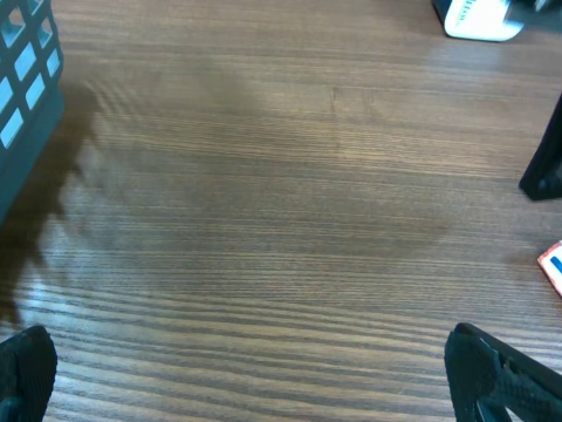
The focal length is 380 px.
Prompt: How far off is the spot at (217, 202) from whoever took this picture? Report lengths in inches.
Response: Estimated at 10.8 inches.

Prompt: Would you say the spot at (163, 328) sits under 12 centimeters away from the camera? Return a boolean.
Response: false

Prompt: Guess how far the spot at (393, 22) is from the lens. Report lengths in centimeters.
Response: Depth: 45.4 centimeters.

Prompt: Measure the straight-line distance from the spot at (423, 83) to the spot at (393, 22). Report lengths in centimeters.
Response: approx 11.4 centimeters

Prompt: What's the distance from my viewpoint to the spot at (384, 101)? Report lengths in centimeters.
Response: Maybe 36.5 centimeters.

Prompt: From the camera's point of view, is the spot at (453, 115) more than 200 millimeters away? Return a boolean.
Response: true

